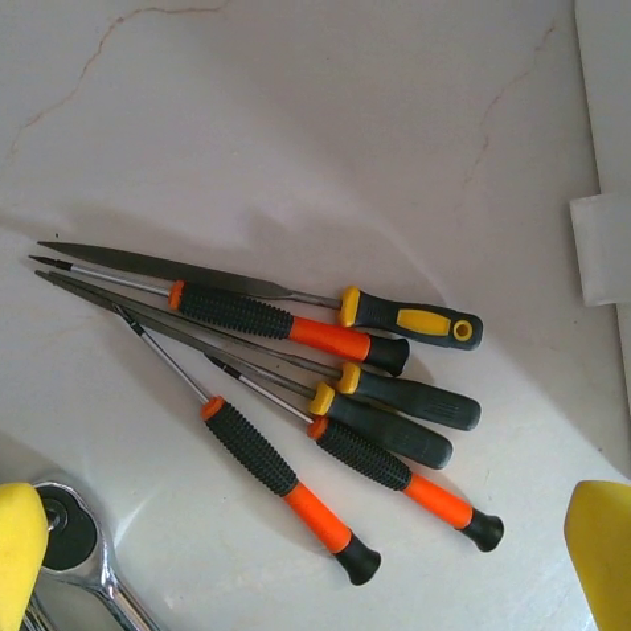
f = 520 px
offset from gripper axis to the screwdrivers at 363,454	Right 0.9 inches, then down 2.5 inches
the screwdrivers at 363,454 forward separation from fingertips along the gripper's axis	3.6 inches
